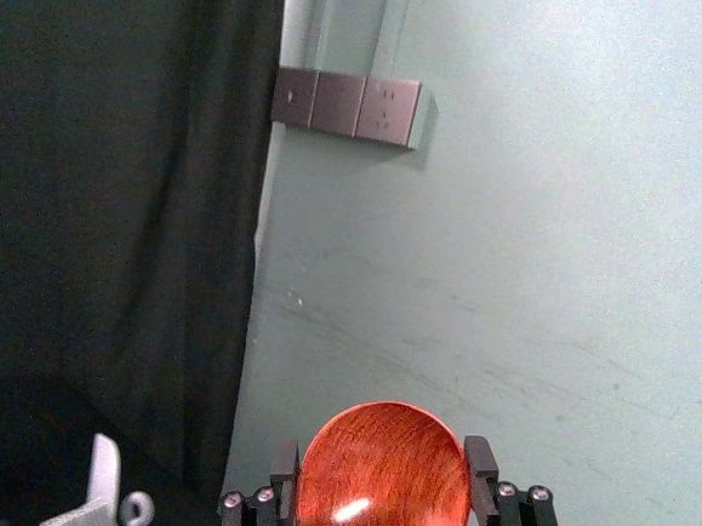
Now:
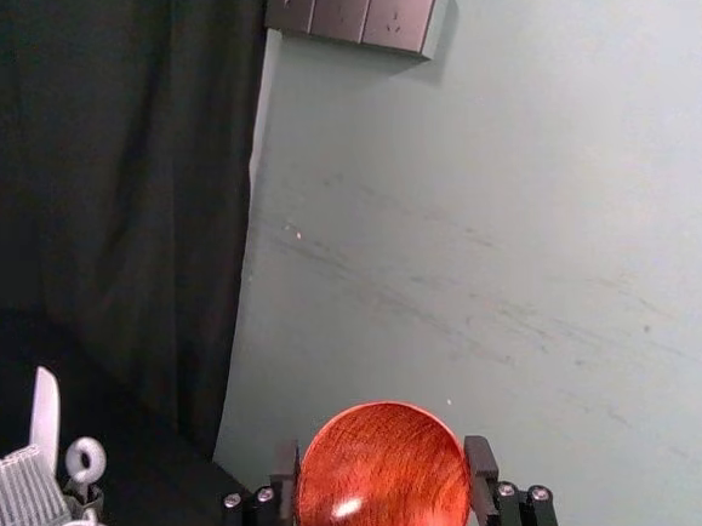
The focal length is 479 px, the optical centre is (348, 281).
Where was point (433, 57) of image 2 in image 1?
[417, 148]
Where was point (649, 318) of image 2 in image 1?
[617, 377]
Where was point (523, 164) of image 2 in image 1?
[499, 239]
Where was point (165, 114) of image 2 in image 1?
[180, 195]
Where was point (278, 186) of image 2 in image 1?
[280, 256]
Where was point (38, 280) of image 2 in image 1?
[59, 346]
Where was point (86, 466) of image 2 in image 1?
[137, 515]
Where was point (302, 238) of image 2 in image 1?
[303, 304]
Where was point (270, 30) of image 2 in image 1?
[275, 124]
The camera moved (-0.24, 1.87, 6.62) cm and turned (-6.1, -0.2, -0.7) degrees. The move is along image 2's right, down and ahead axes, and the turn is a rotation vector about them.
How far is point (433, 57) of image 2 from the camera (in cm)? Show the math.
Match in image 1: (417, 148)
Lens distortion: small
Corrected for the turn = (417, 148) rotated by (6.1, 0.2, 0.7) degrees = (423, 92)
Disparity in y = 92 - 57 = 35 px
Pixels from centre = 92 - 281 = -189 px
Depth = (focal length * move down - pixels from centre * move ahead) / disparity = (479 * 1.87 - (-189) * 6.62) / 35 = (895.73 - (-1251.18)) / 35 = 2146.91 / 35 = 61.3 cm
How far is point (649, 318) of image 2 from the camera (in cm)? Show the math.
Match in image 1: (617, 377)
Lens distortion: small
Corrected for the turn = (617, 377) rotated by (6.1, 0.2, 0.7) degrees = (614, 328)
Disparity in x = 614 - 649 = -35 px
Pixels from centre = 614 - 348 = 266 px
Depth = (focal length * move right - pixels from centre * move ahead) / disparity = (479 * (-0.24) - 266 * 6.62) / (-35) = (-114.96 - 1760.92) / (-35) = -1875.88 / (-35) = 53.6 cm
